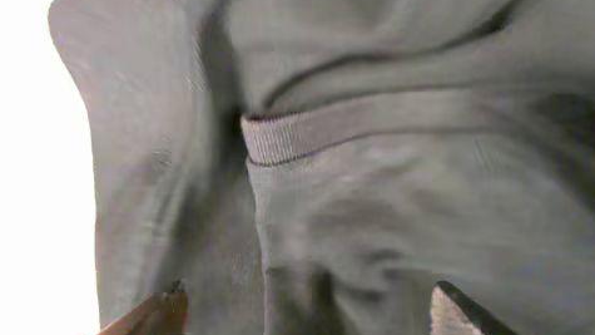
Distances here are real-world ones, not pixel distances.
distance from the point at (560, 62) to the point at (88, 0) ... 17.6 cm
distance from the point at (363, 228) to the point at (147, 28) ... 11.7 cm
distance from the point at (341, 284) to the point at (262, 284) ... 3.5 cm
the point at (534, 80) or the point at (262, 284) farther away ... The point at (262, 284)
